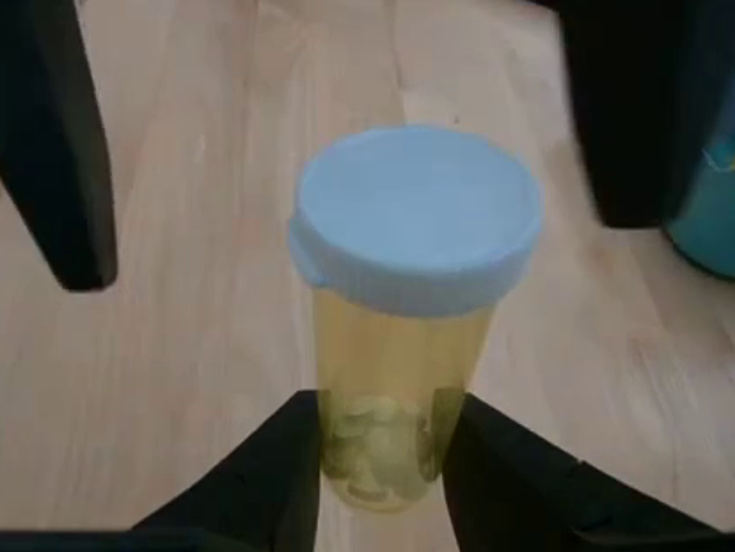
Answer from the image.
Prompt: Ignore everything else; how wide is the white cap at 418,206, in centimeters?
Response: 2.4 cm

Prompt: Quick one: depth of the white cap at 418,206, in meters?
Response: 0.059 m

